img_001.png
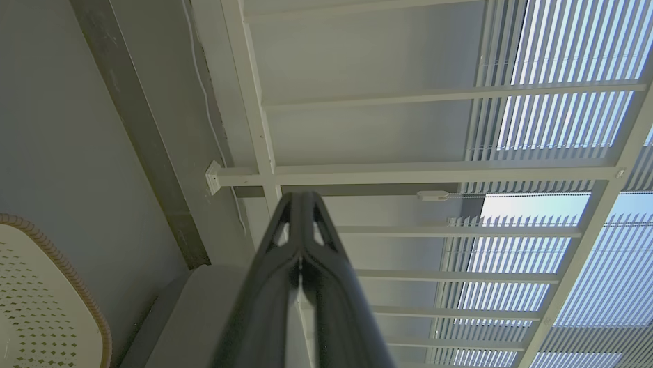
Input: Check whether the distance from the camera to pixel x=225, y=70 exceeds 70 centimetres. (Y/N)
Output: Y
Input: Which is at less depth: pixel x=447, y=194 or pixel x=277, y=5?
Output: Pixel x=277, y=5
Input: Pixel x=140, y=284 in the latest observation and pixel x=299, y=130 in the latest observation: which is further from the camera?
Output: Pixel x=299, y=130 in the latest observation
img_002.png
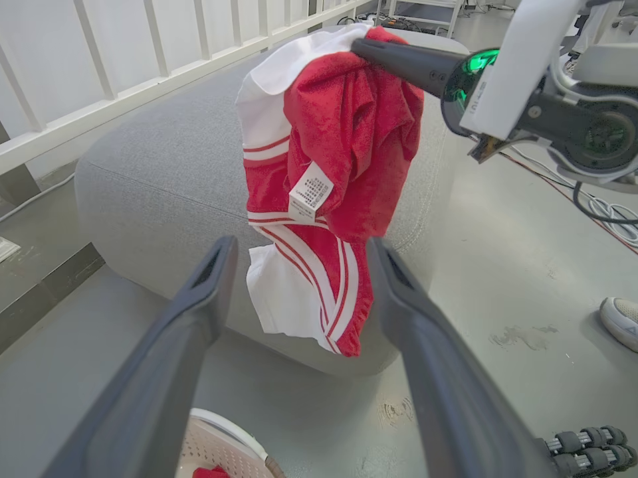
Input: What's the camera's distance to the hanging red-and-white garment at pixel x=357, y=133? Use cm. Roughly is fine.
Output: 22 centimetres
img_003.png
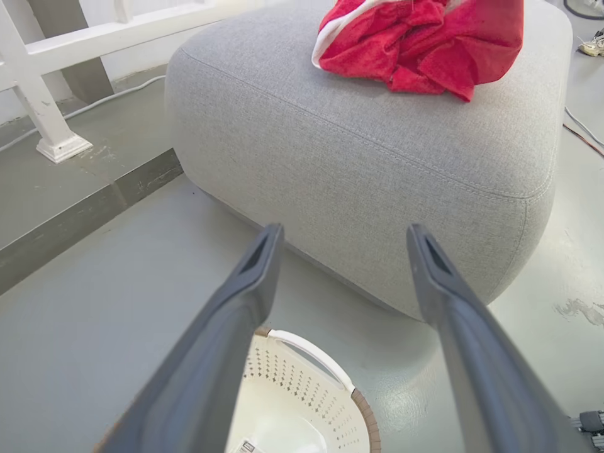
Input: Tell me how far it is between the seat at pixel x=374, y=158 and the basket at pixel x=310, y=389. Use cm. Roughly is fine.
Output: 29 centimetres
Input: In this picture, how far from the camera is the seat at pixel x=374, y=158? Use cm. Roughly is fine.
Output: 31 centimetres
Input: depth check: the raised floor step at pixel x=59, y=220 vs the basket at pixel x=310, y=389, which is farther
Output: The raised floor step
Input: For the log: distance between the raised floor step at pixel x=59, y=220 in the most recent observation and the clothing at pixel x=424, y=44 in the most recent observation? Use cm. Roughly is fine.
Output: 60 centimetres
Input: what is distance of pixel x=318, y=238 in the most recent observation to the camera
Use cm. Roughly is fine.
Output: 41 centimetres
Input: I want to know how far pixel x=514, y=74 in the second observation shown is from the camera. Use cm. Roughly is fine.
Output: 15 centimetres
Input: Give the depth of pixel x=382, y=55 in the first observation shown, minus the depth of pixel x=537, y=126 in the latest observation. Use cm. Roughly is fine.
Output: 61 centimetres
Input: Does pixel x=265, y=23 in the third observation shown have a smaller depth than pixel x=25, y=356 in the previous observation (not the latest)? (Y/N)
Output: Y
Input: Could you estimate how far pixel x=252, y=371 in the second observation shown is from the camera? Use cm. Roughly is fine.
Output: 56 centimetres
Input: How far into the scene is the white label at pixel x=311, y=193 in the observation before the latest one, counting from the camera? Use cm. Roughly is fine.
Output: 22 centimetres
